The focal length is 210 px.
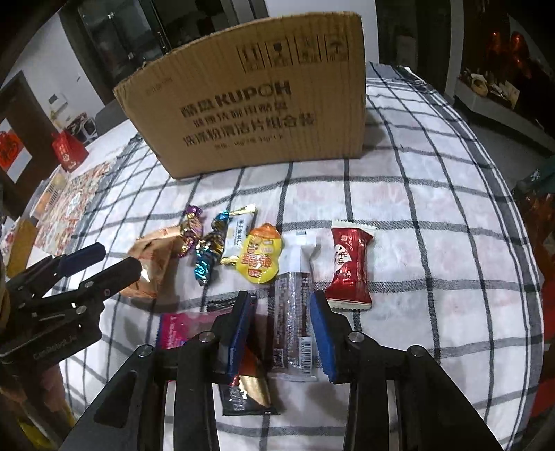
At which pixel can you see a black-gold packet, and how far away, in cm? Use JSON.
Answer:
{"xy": [250, 389], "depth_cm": 11.4}

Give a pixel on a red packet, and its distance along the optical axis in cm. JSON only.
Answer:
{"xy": [350, 267], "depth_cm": 13.5}

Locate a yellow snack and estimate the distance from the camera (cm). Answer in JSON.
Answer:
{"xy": [258, 257], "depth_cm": 15.4}

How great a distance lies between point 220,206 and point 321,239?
0.107 m

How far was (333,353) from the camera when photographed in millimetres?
70

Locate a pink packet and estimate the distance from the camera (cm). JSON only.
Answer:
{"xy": [180, 330], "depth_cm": 12.9}

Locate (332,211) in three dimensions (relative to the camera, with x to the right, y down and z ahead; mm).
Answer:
(45, -23, 180)

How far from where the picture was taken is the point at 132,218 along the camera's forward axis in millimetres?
239

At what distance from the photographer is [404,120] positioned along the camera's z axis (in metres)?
0.230

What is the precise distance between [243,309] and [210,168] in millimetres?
186

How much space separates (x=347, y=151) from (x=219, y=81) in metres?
0.138

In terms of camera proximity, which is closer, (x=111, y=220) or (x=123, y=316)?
(x=123, y=316)

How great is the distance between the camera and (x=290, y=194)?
199 millimetres

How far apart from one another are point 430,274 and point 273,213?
0.472 feet

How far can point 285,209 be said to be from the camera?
0.627ft

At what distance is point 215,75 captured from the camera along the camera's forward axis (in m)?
0.128

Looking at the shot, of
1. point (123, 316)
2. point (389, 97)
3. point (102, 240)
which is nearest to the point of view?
point (123, 316)

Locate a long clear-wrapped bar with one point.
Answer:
(295, 312)

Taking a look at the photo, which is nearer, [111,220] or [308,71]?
[308,71]

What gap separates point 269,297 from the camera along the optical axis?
155 millimetres

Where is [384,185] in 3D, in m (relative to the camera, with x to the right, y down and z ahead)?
(0.099, -0.051, 0.183)

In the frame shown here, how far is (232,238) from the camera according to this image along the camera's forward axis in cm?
17.6
